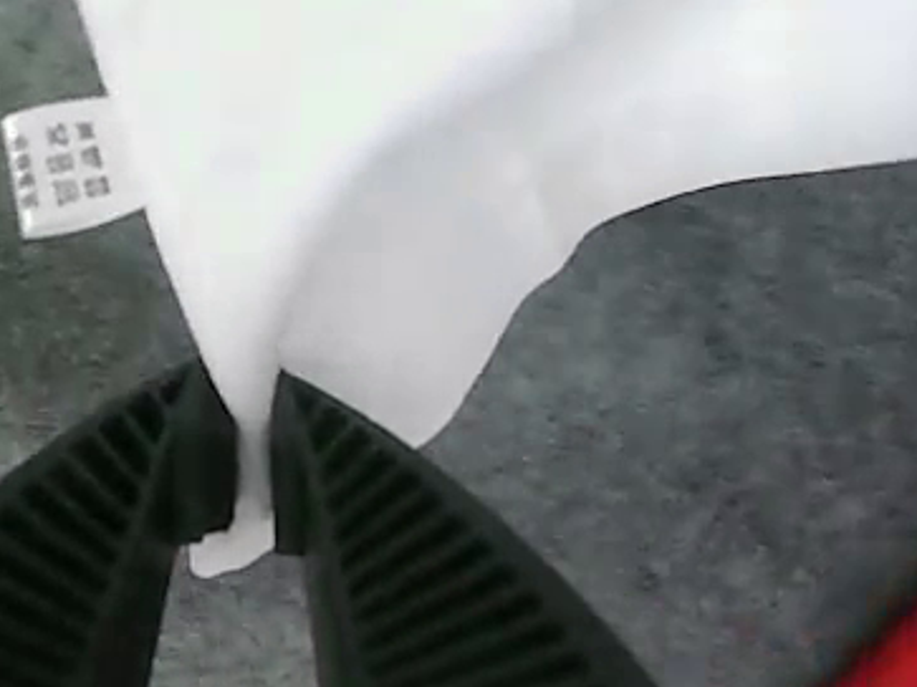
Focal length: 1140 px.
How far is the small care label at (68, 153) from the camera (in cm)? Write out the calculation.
Real span ≈ 2.4 cm
Edge pixels: (58, 102), (83, 228)
Span in pixels = sqrt((83 - 58)^2 + (228 - 102)^2) = 128 px
Distance from the camera = focal length * real span / span in pixels = 1140 * 2.4 / 128 = 21.4 cm
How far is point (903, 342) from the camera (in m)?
0.204
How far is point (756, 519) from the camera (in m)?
0.224
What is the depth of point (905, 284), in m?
0.199
